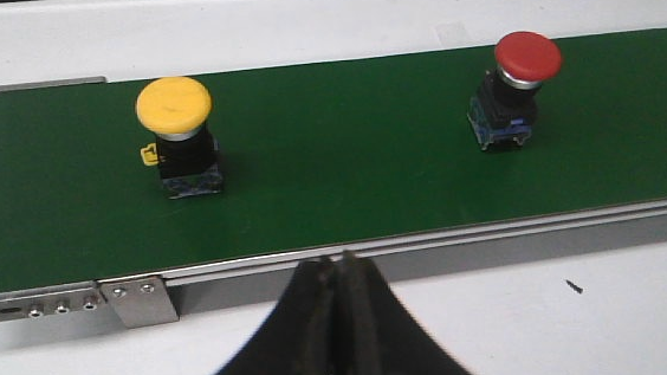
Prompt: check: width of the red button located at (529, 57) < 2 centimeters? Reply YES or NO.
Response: NO

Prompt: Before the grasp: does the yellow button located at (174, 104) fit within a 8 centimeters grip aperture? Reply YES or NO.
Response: YES

